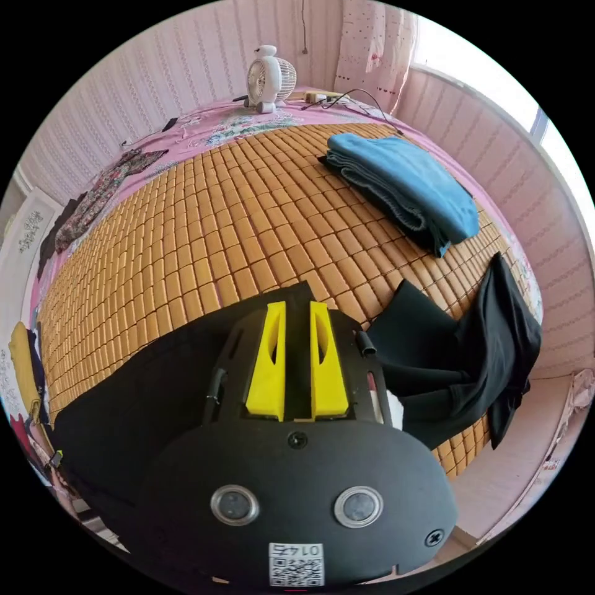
distant one of the surface at (184,224), the surface at (248,289): surface at (184,224)
distant one of the surface at (385,252), the surface at (438,356): surface at (385,252)
distant one of the surface at (161,202), the surface at (413,297): surface at (161,202)
estimated depth of the surface at (380,160) (centimeters): 18
real distance the surface at (385,252) to the surface at (161,202) (centimeters): 38
real distance the surface at (380,160) to the surface at (438,356) (centimeters): 26
